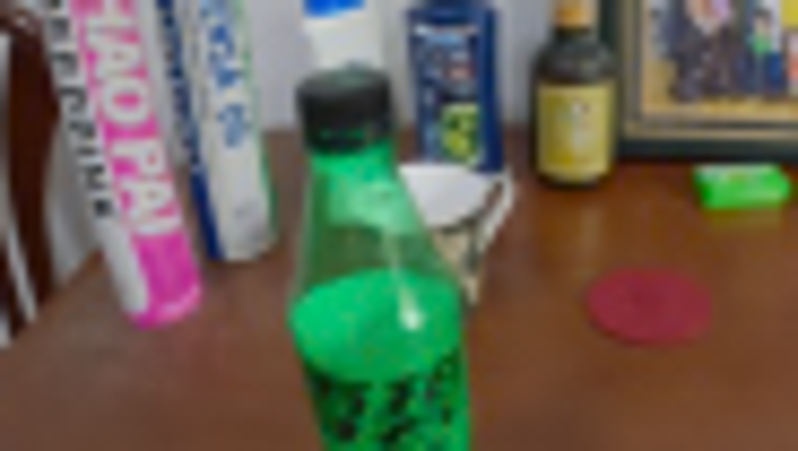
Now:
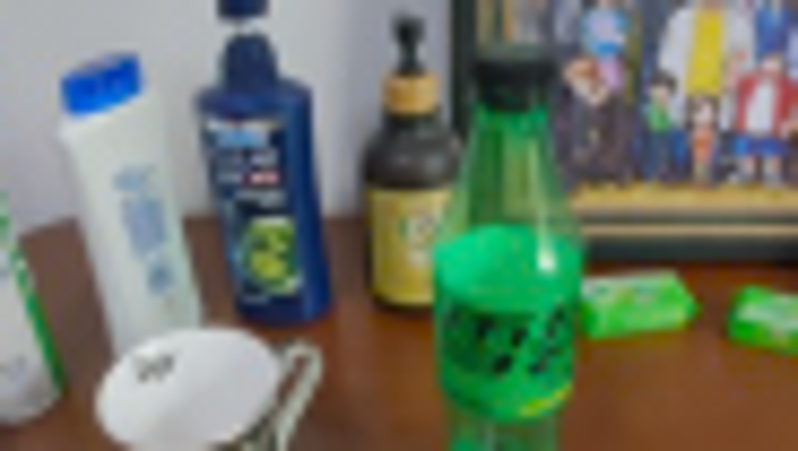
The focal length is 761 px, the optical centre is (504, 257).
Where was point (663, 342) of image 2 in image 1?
[765, 215]
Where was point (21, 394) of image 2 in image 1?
[245, 235]
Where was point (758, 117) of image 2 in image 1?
out of view
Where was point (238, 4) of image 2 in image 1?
out of view
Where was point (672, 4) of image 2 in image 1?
out of view
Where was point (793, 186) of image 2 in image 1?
out of view
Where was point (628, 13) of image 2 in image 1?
out of view
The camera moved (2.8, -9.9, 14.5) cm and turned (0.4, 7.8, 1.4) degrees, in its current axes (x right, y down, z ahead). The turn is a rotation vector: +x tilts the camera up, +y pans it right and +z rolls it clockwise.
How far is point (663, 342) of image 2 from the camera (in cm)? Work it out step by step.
In image 1: (765, 215)
Lens distortion: too large to triangulate
Depth by eye ~ 53.3 cm
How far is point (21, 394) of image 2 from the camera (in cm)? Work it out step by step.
In image 1: (245, 235)
Lens distortion: too large to triangulate
Depth by eye ~ 42.5 cm
